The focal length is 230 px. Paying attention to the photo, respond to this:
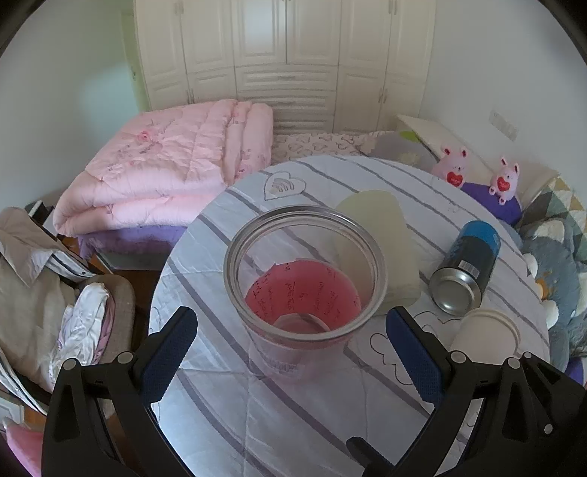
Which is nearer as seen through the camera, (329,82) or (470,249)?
(470,249)

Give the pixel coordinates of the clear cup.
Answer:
[304, 280]

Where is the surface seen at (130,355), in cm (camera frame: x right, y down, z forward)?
(-6.0, 4.3, 6.2)

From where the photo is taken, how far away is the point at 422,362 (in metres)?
0.07

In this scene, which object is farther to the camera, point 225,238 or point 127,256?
point 127,256

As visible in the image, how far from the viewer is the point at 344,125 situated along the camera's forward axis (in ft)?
5.81

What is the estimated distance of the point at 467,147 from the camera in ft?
3.69

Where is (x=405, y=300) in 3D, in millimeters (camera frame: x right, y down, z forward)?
(94, 51, 173)

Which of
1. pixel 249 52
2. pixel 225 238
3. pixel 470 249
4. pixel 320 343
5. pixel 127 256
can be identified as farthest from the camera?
pixel 249 52

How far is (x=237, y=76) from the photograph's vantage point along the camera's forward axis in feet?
4.63

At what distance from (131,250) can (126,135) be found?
65.8 cm

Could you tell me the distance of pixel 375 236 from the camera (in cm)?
19.0

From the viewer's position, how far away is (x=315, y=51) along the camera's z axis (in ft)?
4.23

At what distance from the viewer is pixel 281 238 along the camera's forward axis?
266 millimetres

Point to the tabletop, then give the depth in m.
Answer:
(258, 419), 0.140 m

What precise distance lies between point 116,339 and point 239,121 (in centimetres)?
106.2

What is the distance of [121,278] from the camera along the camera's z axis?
1.727 feet

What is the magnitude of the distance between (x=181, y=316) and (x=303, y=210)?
7.8cm

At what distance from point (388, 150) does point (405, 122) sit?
439mm
